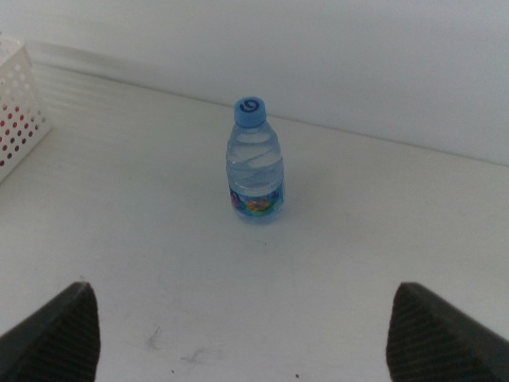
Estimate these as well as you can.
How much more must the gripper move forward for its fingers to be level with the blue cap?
Approx. 14.4 inches.
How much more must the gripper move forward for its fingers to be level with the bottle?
Approx. 14.8 inches.
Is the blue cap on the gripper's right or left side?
Right.
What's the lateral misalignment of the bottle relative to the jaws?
Right by 1.2 inches.
